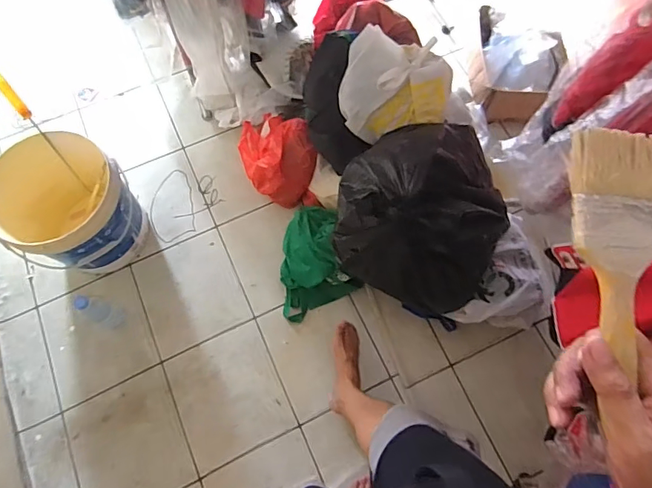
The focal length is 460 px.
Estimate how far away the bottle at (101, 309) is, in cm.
121.8
